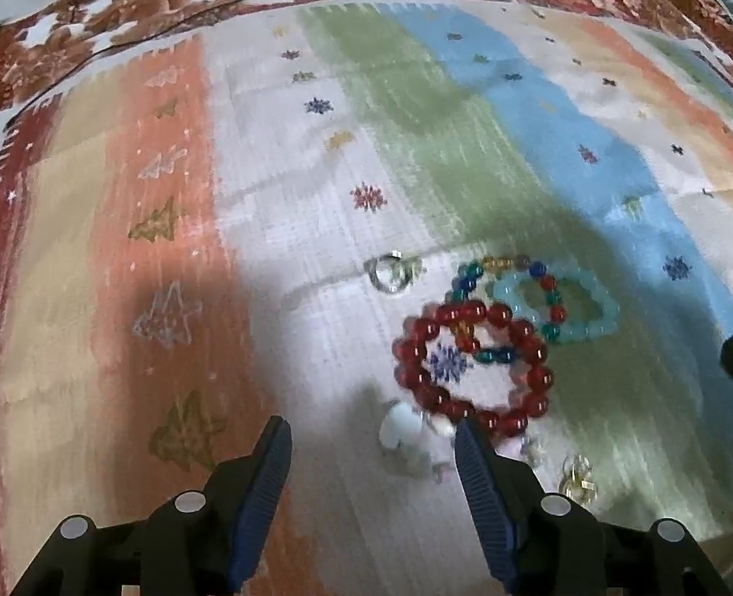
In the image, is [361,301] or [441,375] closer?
[441,375]

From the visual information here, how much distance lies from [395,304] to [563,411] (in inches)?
4.09

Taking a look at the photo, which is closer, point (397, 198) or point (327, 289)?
point (327, 289)

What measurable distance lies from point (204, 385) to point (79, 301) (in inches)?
4.34

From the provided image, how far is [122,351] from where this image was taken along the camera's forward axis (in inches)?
7.65

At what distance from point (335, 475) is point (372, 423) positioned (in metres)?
0.03

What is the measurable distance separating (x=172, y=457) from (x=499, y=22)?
59.1cm

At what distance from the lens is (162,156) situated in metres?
0.28

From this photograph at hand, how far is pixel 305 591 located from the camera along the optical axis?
0.14 m

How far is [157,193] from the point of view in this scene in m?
0.25

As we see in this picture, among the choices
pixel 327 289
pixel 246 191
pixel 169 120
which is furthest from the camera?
pixel 169 120

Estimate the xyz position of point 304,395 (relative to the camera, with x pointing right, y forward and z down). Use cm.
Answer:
(-2.9, 18.6, 4.5)

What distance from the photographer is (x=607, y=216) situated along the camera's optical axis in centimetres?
25.5

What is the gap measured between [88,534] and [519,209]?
0.27 metres

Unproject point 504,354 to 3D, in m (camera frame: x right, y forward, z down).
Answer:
(0.070, 0.199, 0.028)

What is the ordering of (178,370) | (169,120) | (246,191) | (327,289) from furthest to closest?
(169,120) → (246,191) → (327,289) → (178,370)

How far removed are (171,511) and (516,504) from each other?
7.3 cm

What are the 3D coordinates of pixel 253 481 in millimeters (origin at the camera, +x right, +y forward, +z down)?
(-26, 83, 41)

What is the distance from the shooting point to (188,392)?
0.18 metres

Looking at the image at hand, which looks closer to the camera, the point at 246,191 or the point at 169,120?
the point at 246,191

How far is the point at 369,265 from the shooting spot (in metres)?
0.23

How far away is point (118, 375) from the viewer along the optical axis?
7.36 inches

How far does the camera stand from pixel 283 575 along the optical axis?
0.457 ft
